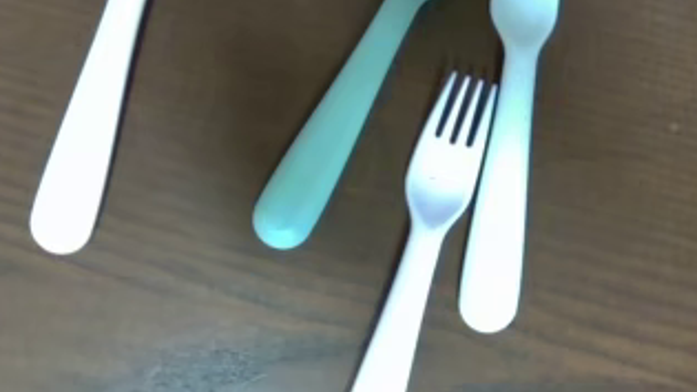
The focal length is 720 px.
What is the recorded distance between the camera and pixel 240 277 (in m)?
0.27

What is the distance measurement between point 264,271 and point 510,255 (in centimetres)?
9.1

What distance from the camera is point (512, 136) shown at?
26.9 cm

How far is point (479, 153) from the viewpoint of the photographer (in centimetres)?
26.8

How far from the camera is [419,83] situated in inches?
10.77

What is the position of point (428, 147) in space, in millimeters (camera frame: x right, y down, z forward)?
(30, -18, 268)

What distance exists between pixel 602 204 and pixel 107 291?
0.619 feet

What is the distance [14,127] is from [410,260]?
0.15 metres

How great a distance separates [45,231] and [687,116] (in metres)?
0.24

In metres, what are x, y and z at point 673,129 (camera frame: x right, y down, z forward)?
(0.126, -0.025, 0.278)

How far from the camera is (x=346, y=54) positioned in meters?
0.27

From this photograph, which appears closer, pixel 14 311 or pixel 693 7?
pixel 14 311

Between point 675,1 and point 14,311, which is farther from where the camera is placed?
point 675,1

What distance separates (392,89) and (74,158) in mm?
119

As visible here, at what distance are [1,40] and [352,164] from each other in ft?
0.44

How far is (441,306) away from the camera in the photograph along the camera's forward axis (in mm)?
268

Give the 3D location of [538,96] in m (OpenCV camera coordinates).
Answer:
(0.073, -0.038, 0.276)

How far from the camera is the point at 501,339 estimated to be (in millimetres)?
268

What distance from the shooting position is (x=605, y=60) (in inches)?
10.96

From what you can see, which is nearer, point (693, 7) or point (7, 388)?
point (7, 388)

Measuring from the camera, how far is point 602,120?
277mm
